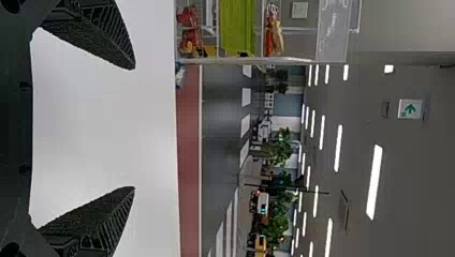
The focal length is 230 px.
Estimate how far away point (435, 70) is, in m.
2.520
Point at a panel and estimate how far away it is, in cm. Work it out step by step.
Location: (333, 32)
Opposite edges: (318, 29), (348, 31)
Size in the image = √((348 − 318)² + (31 − 29)²) = 30 px
Real size ≈ 19.6 cm
Distance from the camera = focal length × real size / size in the image = 230 × 19.6 / 30 = 150.3 cm
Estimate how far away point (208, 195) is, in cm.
372.8
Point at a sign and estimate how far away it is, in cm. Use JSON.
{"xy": [410, 109], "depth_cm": 264.4}
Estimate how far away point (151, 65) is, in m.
0.420
